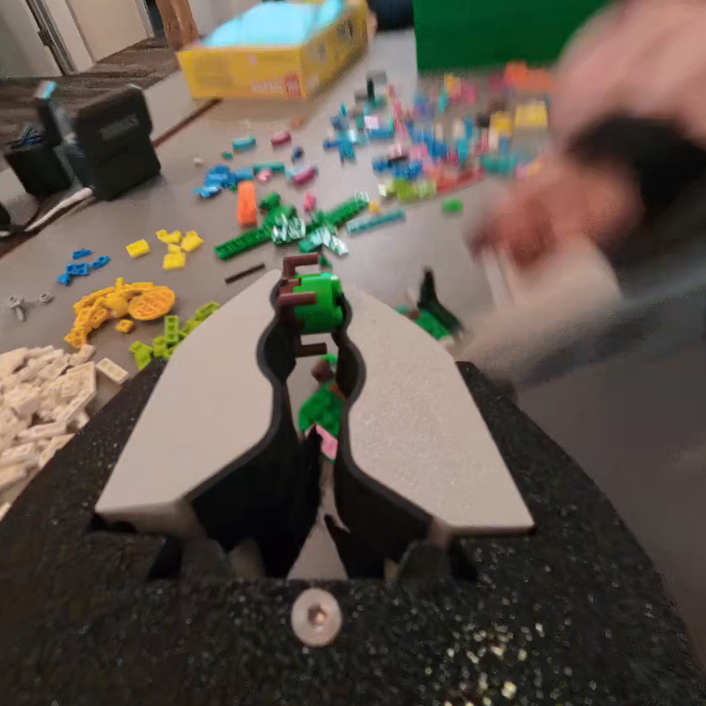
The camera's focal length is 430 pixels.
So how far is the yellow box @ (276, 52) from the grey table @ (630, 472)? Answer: A string stretched from the yellow box @ (276, 52) to the grey table @ (630, 472) would measure 56.3cm.
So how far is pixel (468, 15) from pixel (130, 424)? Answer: A string stretched from pixel (468, 15) to pixel (130, 424) would measure 61.6cm.
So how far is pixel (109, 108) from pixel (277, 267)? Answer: A string stretched from pixel (109, 108) to pixel (277, 267) would measure 22.3cm.
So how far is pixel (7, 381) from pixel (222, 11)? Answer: A string stretched from pixel (7, 381) to pixel (222, 11) would measure 487.2cm.
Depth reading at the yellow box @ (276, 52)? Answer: Seen from the camera, the yellow box @ (276, 52) lies at a depth of 49.9cm.
